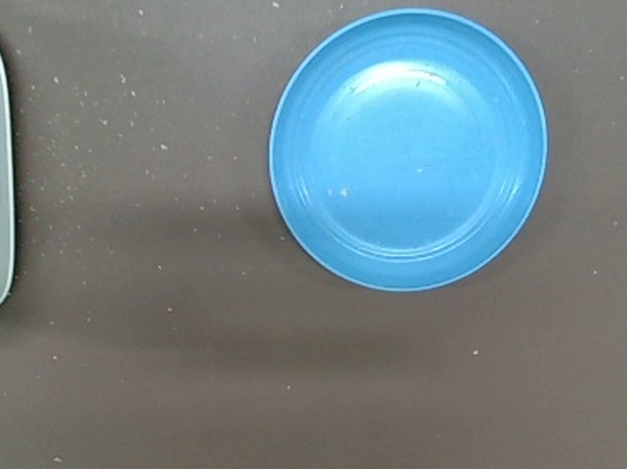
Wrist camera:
Prompt: Looking at the gripper camera image, is the blue plate @ (408, 140) wider than 0.1 meters?
Response: Yes.

Prompt: To sit in the horizontal centre of the image, should the blue plate @ (408, 140) move right or left?
Response: left

